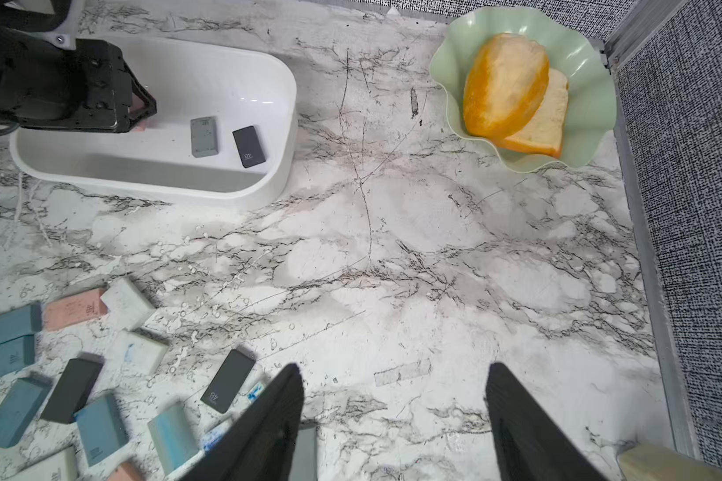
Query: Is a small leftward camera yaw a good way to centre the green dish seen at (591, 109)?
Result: No.
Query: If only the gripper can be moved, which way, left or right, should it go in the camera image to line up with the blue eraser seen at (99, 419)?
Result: Left.
